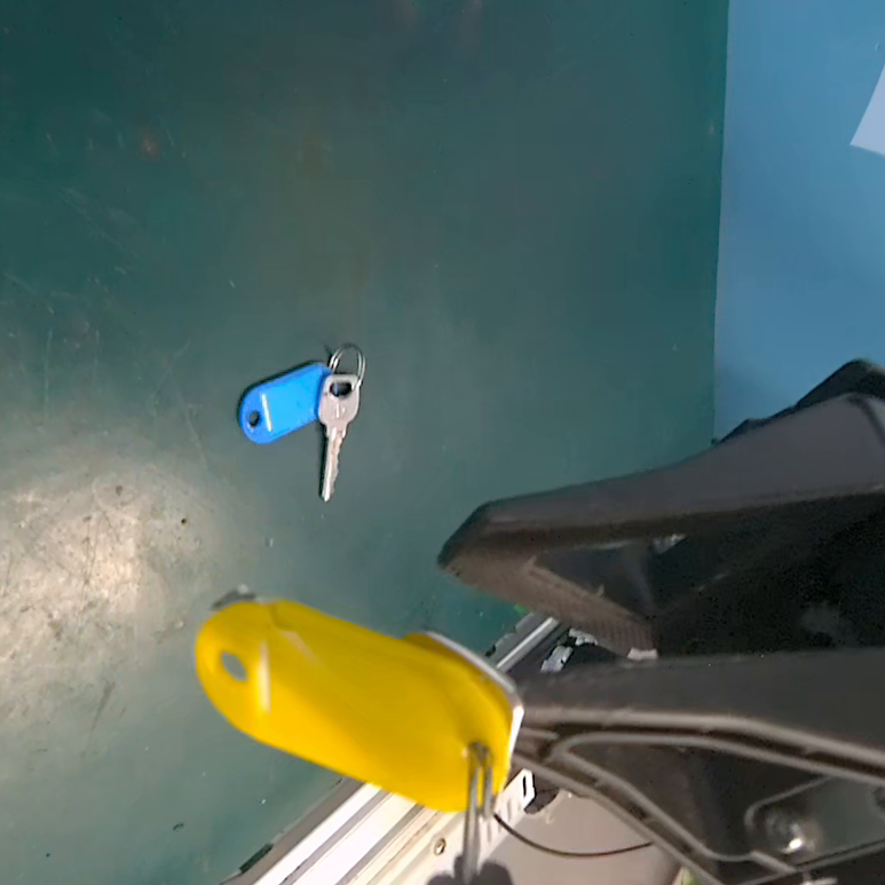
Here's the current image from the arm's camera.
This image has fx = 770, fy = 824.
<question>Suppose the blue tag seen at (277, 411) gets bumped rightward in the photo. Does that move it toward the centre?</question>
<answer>Yes</answer>
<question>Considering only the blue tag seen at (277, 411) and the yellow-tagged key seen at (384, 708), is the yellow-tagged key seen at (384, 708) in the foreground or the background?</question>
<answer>The foreground</answer>
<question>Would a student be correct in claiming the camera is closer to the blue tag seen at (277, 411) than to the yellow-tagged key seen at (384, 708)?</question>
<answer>No</answer>
